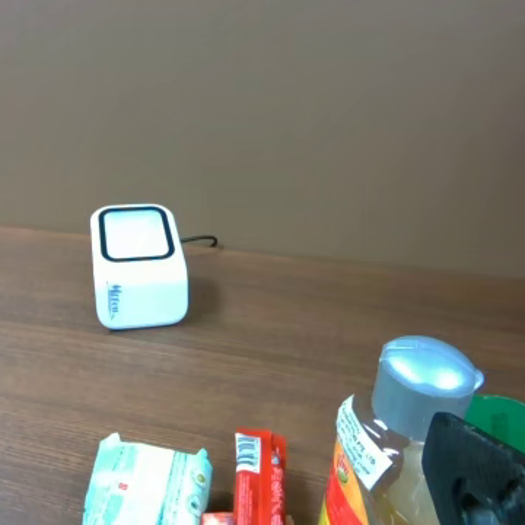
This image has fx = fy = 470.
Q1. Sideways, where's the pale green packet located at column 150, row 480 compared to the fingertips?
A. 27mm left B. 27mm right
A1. A. 27mm left

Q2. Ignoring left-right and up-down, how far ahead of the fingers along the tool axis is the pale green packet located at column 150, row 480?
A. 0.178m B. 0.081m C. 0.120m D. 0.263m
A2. C. 0.120m

